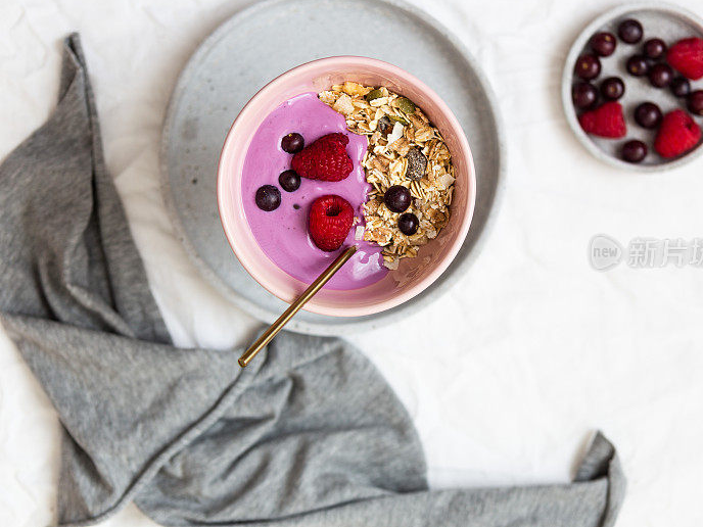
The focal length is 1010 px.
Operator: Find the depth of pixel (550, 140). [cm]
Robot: 59.5
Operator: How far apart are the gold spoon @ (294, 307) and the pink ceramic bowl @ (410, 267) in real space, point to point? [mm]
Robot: 67
